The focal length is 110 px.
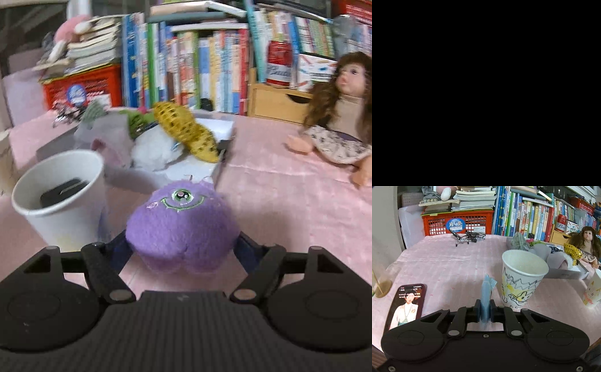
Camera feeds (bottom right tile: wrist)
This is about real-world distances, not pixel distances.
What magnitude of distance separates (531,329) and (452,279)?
215mm

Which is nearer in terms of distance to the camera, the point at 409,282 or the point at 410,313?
the point at 410,313

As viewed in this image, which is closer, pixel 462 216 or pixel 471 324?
pixel 471 324

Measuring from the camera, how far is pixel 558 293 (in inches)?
8.74

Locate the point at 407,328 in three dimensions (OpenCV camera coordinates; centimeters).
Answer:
(-5.4, 3.6, 5.2)

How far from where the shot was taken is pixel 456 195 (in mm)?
388

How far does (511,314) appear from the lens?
8.5cm

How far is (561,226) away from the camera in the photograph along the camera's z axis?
1.570 feet

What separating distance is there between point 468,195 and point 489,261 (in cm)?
35.5

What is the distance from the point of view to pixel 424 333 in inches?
2.04

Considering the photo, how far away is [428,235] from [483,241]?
33.4 cm

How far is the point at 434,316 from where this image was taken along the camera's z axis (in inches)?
3.12

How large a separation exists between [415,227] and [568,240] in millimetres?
919

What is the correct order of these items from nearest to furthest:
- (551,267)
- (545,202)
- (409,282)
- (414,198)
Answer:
(409,282), (551,267), (414,198), (545,202)

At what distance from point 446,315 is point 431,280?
7.32 inches

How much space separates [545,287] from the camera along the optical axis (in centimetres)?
23.8

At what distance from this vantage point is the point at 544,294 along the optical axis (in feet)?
0.717

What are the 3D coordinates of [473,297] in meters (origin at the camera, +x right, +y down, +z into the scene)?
(-0.026, 0.042, 0.208)

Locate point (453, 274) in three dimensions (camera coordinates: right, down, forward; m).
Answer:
(-0.082, -0.005, 0.263)

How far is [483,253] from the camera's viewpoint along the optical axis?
359 millimetres

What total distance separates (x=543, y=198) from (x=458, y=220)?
0.494 meters

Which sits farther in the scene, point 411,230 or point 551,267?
point 411,230

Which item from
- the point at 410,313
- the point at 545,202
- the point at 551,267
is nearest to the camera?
the point at 410,313
